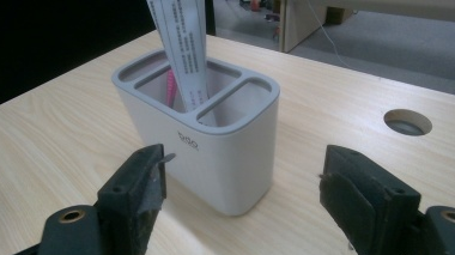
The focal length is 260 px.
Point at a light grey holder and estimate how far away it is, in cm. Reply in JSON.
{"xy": [220, 165], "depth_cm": 19.1}
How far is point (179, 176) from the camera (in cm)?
26.5
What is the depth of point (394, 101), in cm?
34.2
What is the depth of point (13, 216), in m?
0.279
